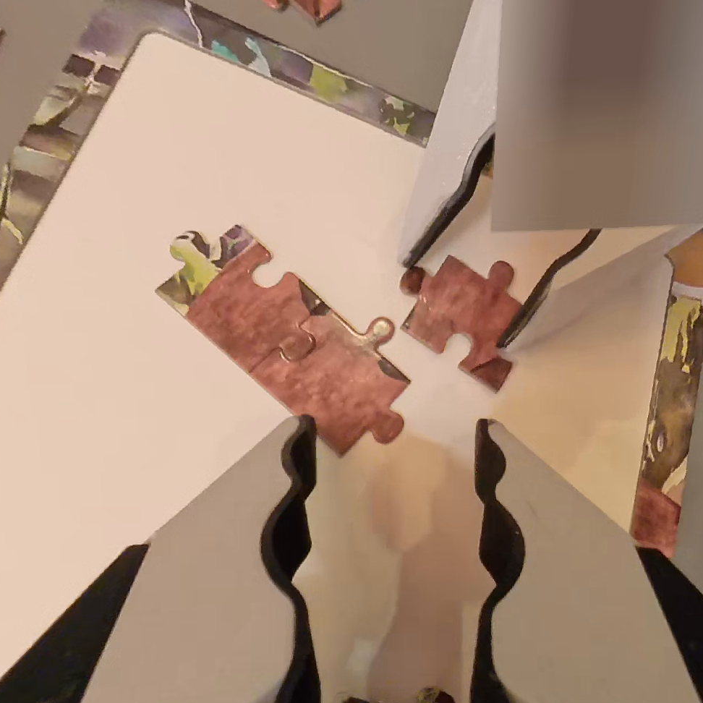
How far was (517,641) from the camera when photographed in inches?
2.71

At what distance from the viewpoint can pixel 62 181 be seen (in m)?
0.18

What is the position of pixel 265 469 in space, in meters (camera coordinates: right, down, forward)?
(-0.016, 0.024, 0.112)

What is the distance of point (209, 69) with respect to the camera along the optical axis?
0.21 metres

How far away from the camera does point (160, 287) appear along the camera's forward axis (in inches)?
6.88

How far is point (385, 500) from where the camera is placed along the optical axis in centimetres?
15.7

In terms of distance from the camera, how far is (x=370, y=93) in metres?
0.22

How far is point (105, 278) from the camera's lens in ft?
0.57

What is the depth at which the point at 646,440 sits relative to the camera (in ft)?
0.58

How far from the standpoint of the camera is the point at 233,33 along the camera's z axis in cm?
21.6
